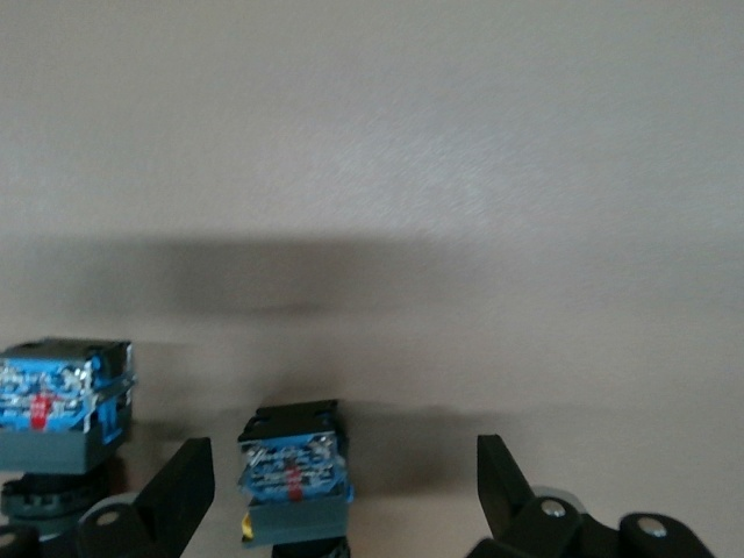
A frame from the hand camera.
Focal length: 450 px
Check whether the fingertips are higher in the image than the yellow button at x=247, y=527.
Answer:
Yes.
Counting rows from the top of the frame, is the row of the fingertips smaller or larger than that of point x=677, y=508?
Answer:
The row number is smaller for the fingertips.
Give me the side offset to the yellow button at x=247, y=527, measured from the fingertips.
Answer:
For the yellow button at x=247, y=527: 1.4 in to the left.
